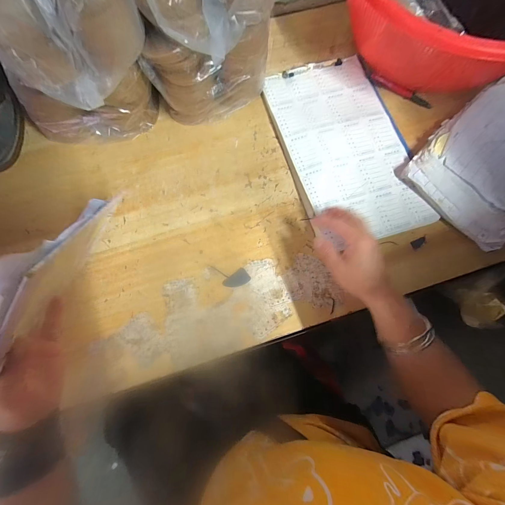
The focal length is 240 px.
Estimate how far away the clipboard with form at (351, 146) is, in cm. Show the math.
Opposite edges: (312, 63), (381, 239)
Actual span ≈ 33.0 cm
Span in the image = √((381 − 312)² + (239 − 63)²) = 189 px
Depth = focal length × actual span / span in the image = 240 × 33.0 / 189 = 41.9 cm
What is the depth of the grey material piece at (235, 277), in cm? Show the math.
Opposite edges: (224, 286), (247, 271)
Actual span ≈ 4.2 cm
Span in the image = √((247 − 224)² + (286 − 271)²) = 27 px
Depth = focal length × actual span / span in the image = 240 × 4.2 / 27 = 37.3 cm
